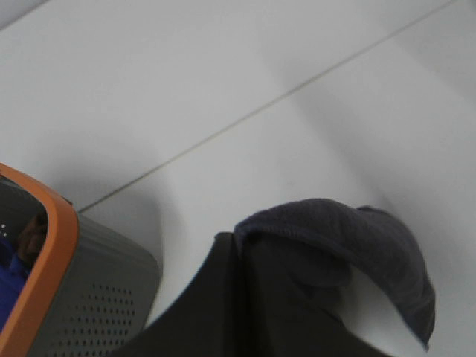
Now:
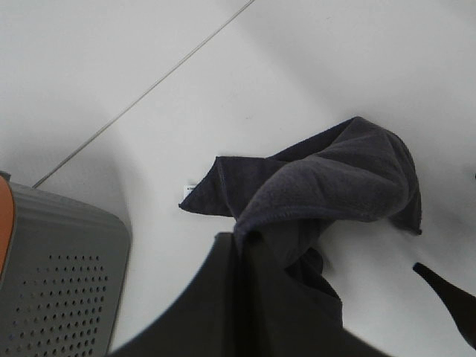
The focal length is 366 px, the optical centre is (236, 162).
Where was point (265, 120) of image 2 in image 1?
[304, 187]
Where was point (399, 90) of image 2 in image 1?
[434, 182]
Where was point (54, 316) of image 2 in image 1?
[84, 341]
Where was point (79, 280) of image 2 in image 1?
[111, 310]
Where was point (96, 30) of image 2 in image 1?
[160, 81]
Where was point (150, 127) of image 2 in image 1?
[195, 176]
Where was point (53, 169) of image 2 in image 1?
[100, 199]
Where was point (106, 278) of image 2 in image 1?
[133, 313]
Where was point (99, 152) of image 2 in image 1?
[144, 191]
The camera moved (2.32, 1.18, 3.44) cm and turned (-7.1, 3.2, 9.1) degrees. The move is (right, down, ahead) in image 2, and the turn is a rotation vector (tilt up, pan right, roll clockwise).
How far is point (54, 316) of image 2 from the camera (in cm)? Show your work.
Same point in image 1: (84, 341)
Lens distortion: small
With the camera's turn undone = (84, 341) rotated by (7.1, -3.2, -9.1) degrees = (95, 313)
Parallax in x = 95 - 54 = 41 px
Pixels from centre = 95 - 236 = -141 px
Depth = (focal length * move right - pixels from centre * move ahead) / parallax = (366 * 2.32 - (-141) * 3.44) / 41 = (849.12 - (-485.04)) / 41 = 1334.16 / 41 = 32.5 cm
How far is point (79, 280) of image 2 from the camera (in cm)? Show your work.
Same point in image 1: (111, 310)
Lens distortion: small
With the camera's turn undone = (111, 310) rotated by (7.1, -3.2, -9.1) degrees = (115, 281)
Parallax in x = 115 - 79 = 36 px
Pixels from centre = 115 - 236 = -121 px
Depth = (focal length * move right - pixels from centre * move ahead) / parallax = (366 * 2.32 - (-121) * 3.44) / 36 = (849.12 - (-416.24)) / 36 = 1265.36 / 36 = 35.1 cm
